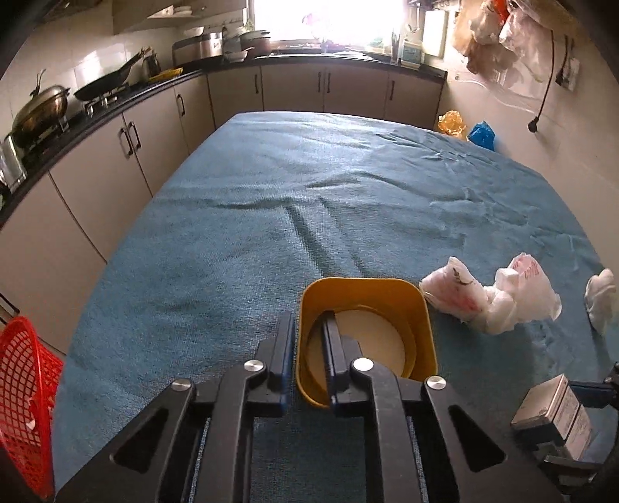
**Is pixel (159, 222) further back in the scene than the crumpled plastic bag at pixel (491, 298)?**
Yes

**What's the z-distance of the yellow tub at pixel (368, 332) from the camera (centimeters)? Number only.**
12.3

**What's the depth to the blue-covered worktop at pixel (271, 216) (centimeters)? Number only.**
18.8

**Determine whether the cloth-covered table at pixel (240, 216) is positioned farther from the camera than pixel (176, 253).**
Yes

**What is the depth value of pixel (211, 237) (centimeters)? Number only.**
17.2

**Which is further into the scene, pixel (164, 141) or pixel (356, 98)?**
pixel (356, 98)

